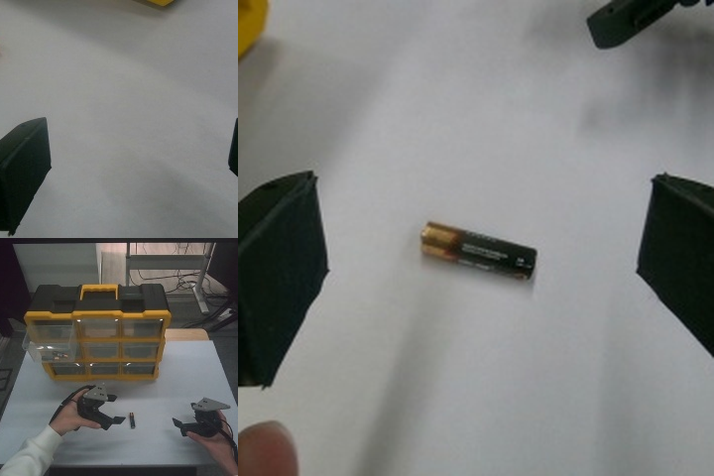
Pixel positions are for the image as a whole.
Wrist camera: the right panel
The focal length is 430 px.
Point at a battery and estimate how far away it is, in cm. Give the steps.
Pixel: (480, 250)
Endpoints: (421, 237), (535, 265)
Apparent size = √((535 − 421)² + (265 − 237)²) = 117 px
True size ≈ 4.9 cm
Depth = focal length × true size ÷ apparent size = 430 × 4.9 ÷ 117 = 18.0 cm
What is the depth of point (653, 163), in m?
0.23
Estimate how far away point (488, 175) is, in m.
0.21
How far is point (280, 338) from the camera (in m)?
0.08
